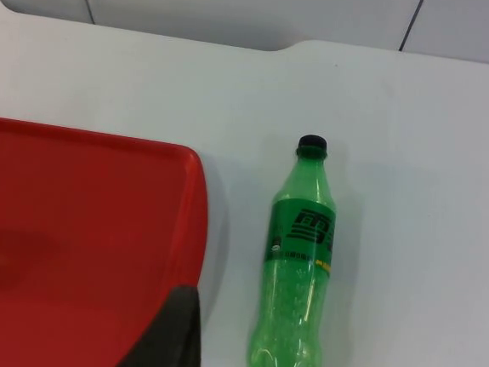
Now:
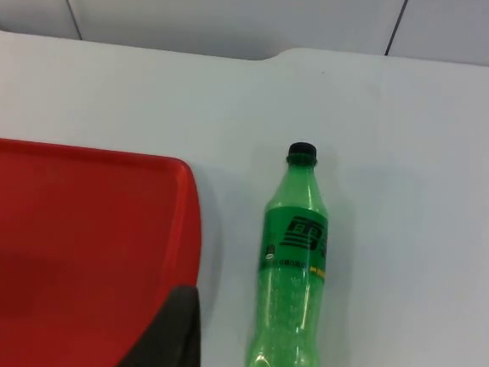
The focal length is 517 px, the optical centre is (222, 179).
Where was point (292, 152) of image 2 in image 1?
[302, 145]
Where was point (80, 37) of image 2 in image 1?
[92, 21]
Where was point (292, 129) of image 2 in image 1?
[303, 121]
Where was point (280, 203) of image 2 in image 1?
[288, 195]
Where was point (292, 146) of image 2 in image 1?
[302, 138]
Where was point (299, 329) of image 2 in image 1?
[303, 321]
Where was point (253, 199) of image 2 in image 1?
[261, 190]
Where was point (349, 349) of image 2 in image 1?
[351, 344]
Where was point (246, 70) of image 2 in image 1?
[258, 60]
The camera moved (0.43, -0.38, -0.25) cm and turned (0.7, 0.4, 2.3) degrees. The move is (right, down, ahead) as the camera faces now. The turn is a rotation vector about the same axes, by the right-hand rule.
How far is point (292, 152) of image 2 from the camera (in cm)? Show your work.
Match in image 1: (302, 145)
Lens distortion: small
With the camera's turn undone = (302, 145) rotated by (-0.7, -0.4, -2.3) degrees = (297, 148)
Disparity in x = 297 - 292 = 5 px, too small to triangulate
Depth by eye ≈ 52.9 cm
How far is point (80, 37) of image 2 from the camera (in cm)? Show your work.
Match in image 1: (92, 21)
Lens distortion: small
With the camera's turn undone = (92, 21) rotated by (-0.7, -0.4, -2.3) degrees = (83, 33)
Disparity in y = 33 - 37 = -4 px, too small to triangulate
Depth by eye ≈ 69.8 cm
